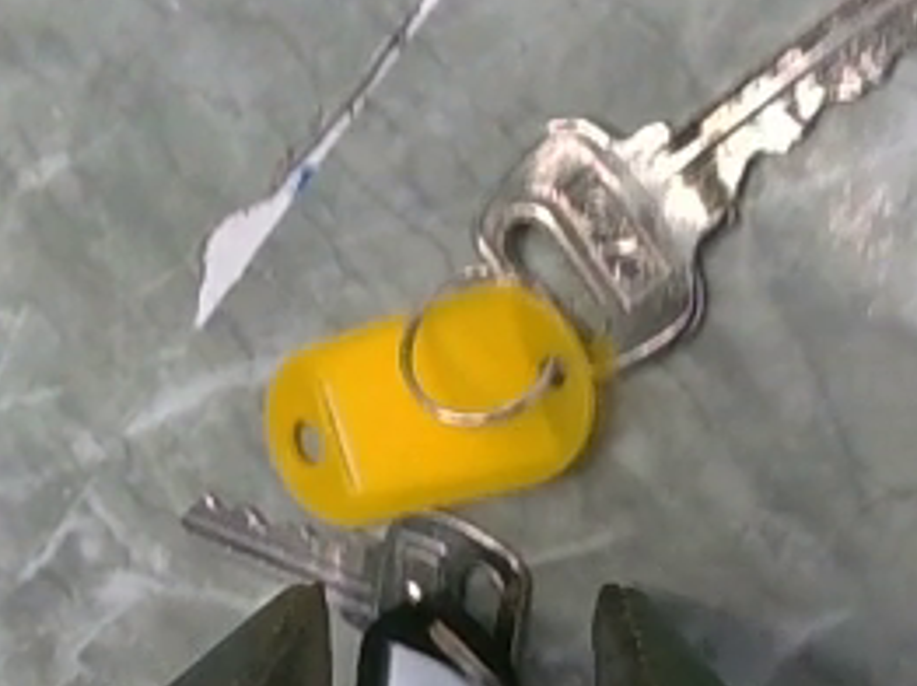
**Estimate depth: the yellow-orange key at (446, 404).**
Estimated at 5.8 in.

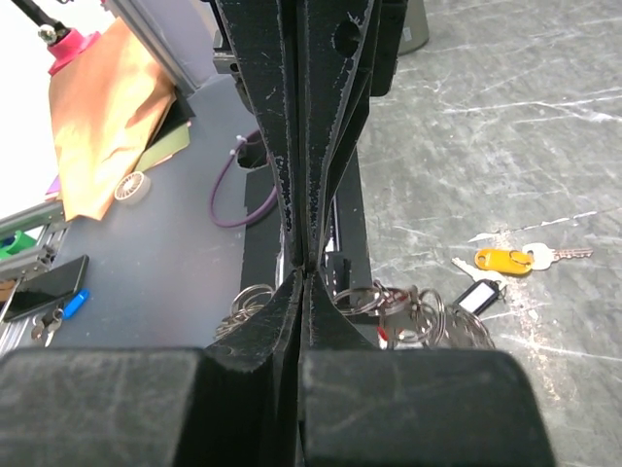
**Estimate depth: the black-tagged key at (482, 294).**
Estimated at 13.3 in.

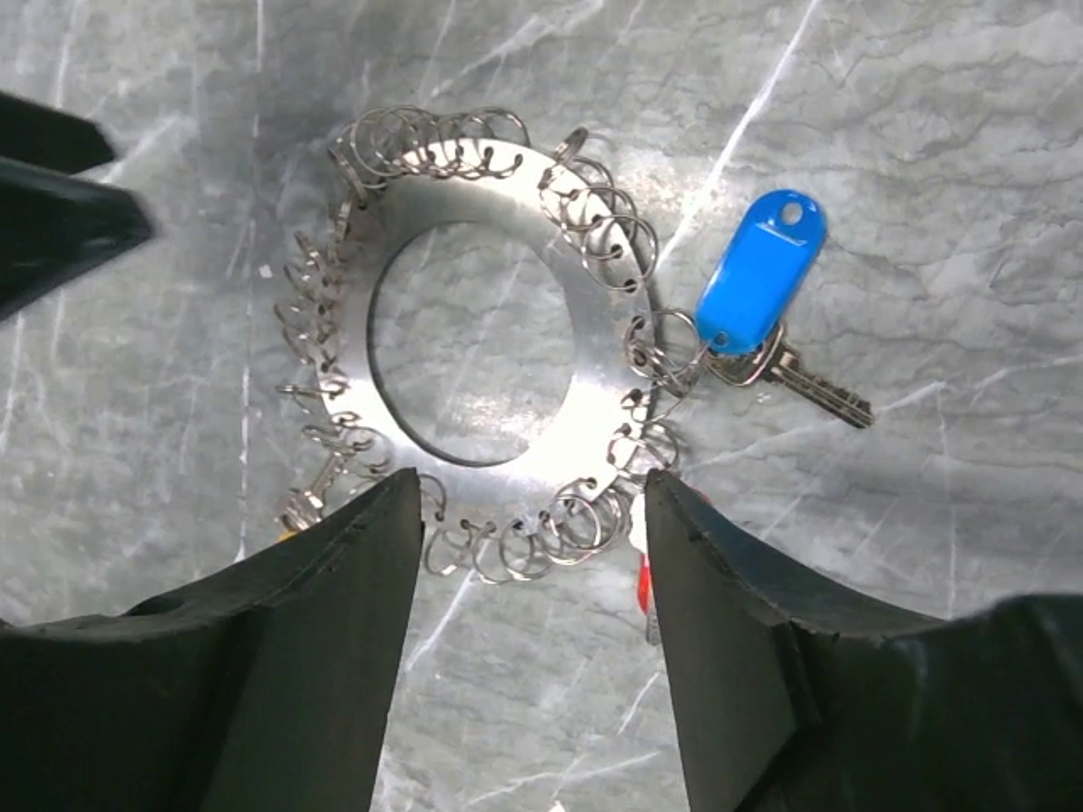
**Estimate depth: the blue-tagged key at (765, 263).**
Estimated at 7.3 in.

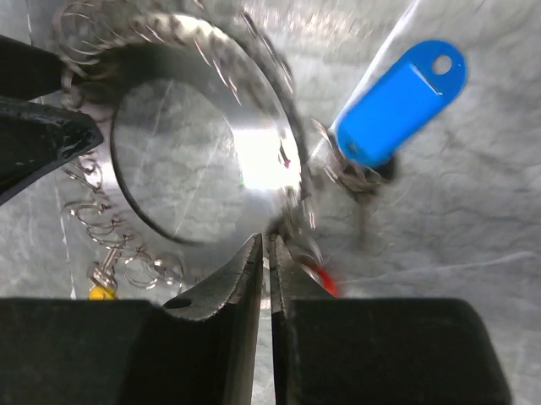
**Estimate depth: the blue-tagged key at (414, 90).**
Estimated at 4.3 in.

